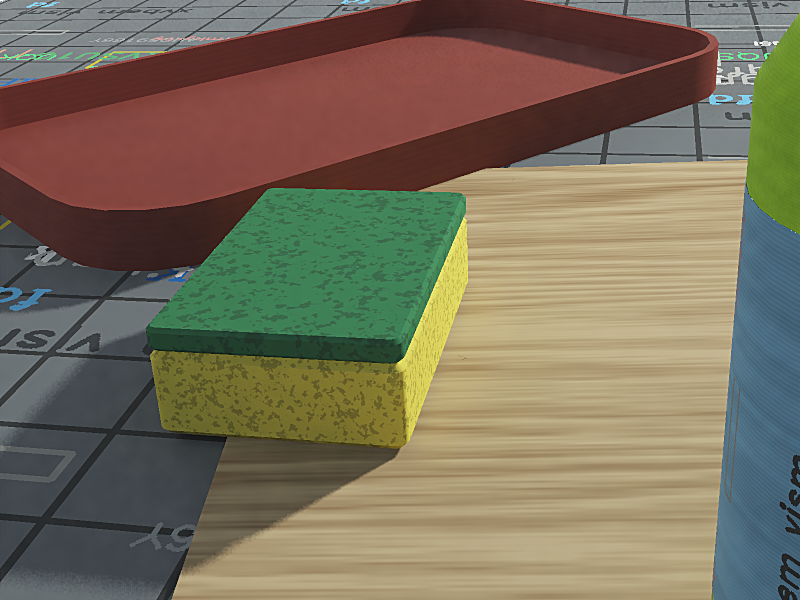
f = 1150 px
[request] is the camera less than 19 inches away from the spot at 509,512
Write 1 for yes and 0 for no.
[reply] 1
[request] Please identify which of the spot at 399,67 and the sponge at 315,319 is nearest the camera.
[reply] sponge at 315,319
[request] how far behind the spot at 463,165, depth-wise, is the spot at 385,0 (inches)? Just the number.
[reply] 12.4
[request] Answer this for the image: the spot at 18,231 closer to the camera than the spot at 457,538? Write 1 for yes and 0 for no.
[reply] 0
